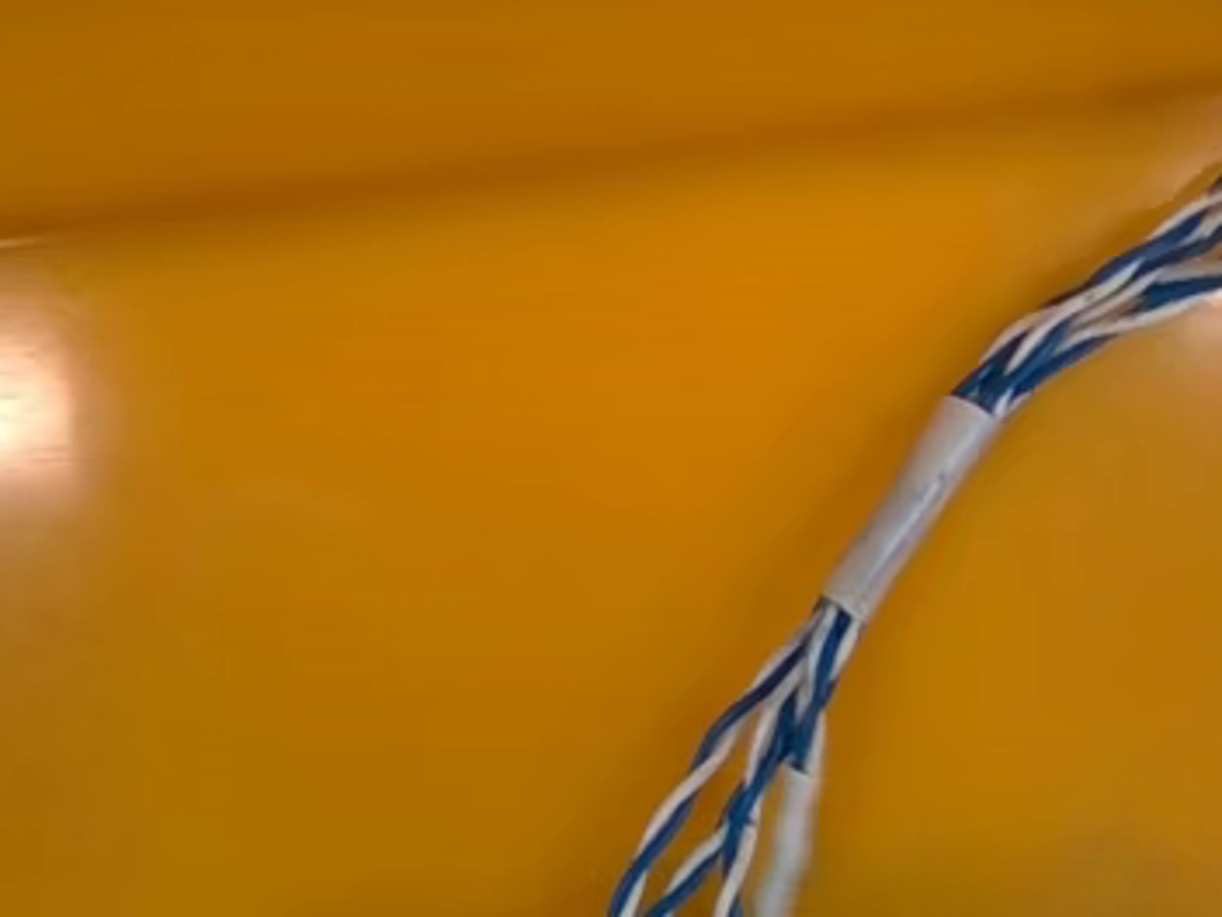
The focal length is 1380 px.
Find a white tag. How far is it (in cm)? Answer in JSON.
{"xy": [952, 442], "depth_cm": 11.6}
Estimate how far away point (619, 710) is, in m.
0.119
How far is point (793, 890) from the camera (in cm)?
11.8
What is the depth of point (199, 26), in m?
0.072
